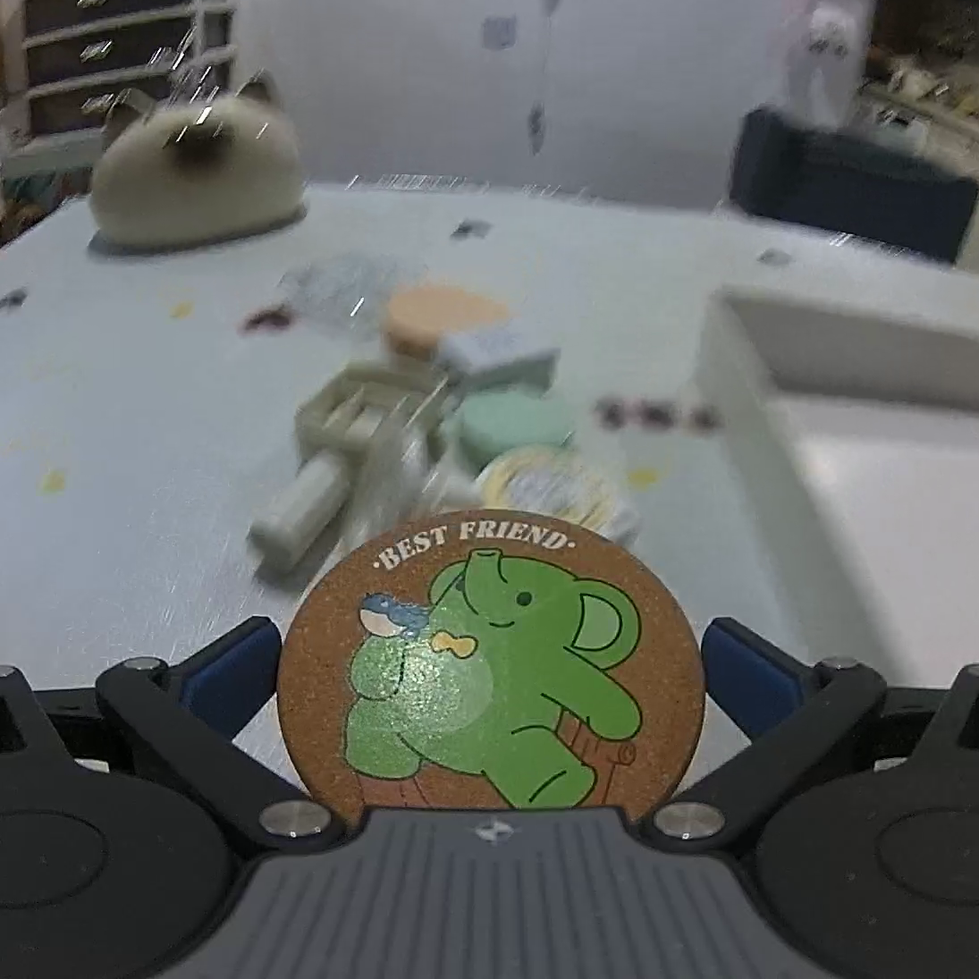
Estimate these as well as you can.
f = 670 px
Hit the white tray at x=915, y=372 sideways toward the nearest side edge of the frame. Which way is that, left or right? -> right
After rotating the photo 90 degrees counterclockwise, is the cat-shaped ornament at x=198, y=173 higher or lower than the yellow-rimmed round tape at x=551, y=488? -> lower
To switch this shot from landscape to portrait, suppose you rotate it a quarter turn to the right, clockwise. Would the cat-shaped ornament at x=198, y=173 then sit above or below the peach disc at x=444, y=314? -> above
